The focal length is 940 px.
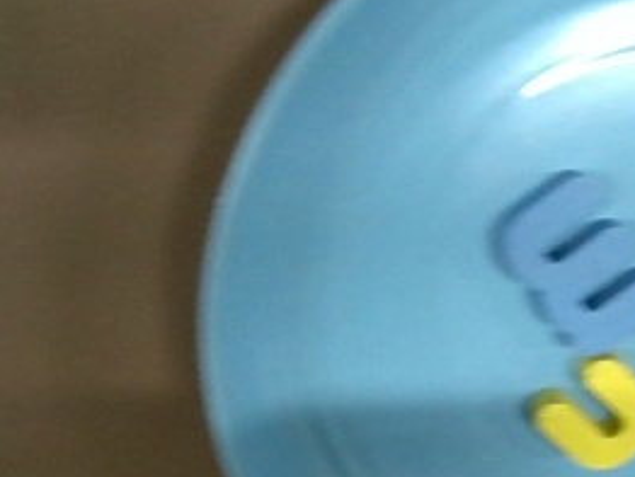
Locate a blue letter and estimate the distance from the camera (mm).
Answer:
[580, 260], 195 mm

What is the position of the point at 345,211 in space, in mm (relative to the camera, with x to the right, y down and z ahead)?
(6, -5, 195)

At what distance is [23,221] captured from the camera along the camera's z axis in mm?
204

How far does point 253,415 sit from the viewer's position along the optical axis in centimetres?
19.6

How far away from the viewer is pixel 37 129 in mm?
199

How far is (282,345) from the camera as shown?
0.20m

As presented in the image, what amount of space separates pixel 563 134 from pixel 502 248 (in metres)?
0.03

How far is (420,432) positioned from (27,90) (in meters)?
0.11

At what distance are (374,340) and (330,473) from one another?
0.105ft

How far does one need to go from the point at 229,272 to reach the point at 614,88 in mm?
86

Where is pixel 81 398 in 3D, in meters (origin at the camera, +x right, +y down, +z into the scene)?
(-0.054, 0.037, 0.215)

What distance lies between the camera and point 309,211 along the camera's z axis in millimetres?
191

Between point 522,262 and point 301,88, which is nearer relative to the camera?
point 301,88

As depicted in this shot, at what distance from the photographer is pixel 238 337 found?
0.624 feet

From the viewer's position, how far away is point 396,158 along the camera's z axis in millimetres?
193

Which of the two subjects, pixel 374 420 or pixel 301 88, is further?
pixel 374 420

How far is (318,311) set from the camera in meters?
0.20
